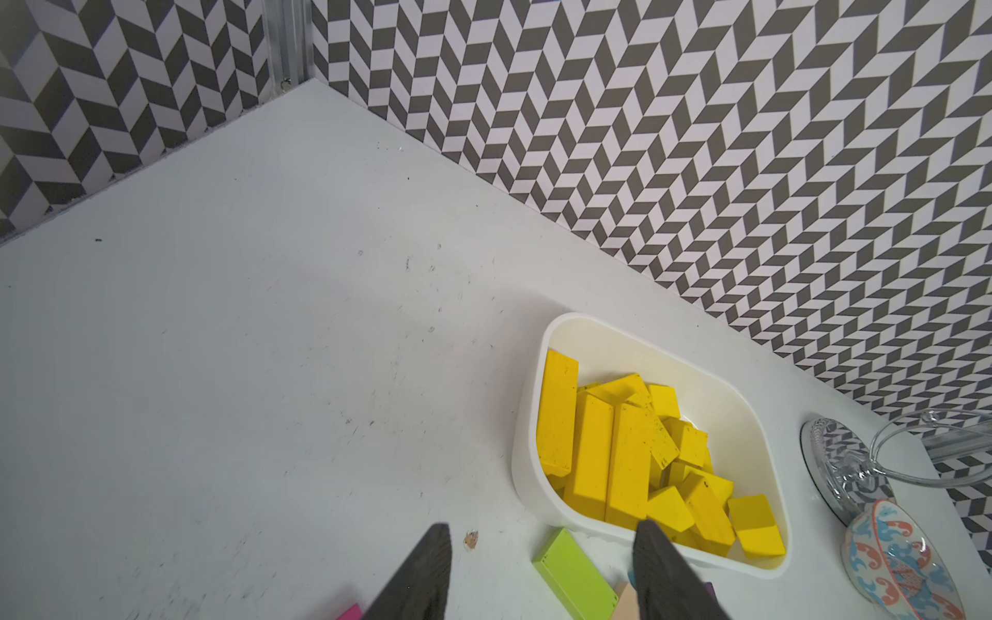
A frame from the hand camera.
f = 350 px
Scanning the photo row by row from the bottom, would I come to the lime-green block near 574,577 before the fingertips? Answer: yes
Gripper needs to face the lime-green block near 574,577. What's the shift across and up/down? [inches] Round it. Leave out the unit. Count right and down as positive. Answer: (1, 7)
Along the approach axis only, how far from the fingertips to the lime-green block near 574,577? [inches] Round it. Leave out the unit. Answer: 3
